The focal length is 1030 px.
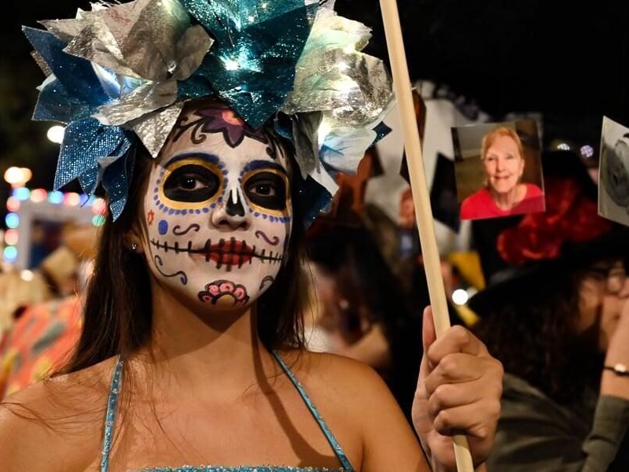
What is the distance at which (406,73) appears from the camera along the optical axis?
1168 mm

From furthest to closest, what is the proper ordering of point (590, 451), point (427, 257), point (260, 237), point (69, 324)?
point (69, 324) > point (590, 451) > point (260, 237) > point (427, 257)

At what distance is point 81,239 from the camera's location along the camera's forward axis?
3590 mm

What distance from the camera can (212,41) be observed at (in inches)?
55.2

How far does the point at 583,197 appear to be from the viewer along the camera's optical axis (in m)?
1.94

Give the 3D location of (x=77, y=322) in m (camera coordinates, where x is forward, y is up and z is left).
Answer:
(2.28, -0.19, 0.53)

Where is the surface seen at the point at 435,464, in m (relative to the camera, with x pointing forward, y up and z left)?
(1.33, -0.30, -0.16)

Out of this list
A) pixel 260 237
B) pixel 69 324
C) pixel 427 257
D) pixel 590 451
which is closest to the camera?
pixel 427 257

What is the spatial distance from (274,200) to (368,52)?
14.1 inches

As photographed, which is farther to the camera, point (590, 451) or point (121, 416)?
point (590, 451)

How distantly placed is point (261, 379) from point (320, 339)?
901mm

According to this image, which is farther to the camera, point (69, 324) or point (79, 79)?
point (69, 324)

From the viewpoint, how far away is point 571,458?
195cm

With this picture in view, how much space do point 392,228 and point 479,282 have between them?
0.21 meters

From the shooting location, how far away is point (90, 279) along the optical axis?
62.9 inches

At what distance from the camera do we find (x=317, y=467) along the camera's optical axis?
1.41m

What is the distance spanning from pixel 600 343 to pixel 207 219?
984mm

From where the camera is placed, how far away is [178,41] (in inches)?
55.7

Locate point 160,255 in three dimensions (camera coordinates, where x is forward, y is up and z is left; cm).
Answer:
(141, -3, 21)

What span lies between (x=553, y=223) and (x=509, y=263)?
12 cm

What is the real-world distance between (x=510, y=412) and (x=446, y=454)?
688mm

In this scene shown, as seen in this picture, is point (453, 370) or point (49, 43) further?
point (49, 43)

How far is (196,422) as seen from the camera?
56.1 inches
